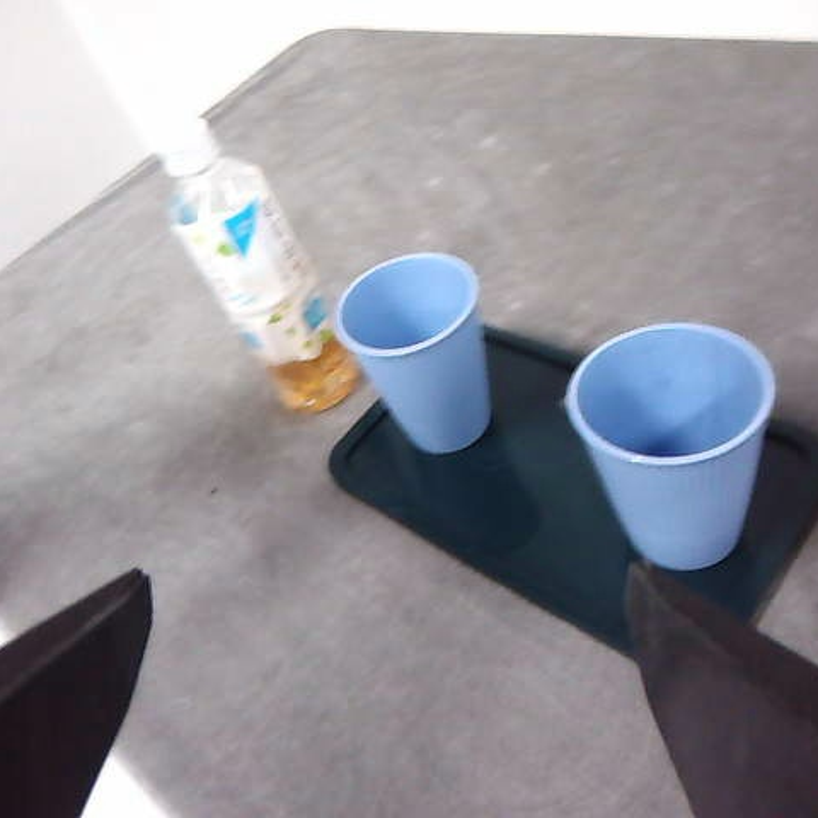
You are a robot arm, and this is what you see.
Prompt: Is the tray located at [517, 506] on the left or right of the gripper as seen in the photo? Format: JSON
Response: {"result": "right"}

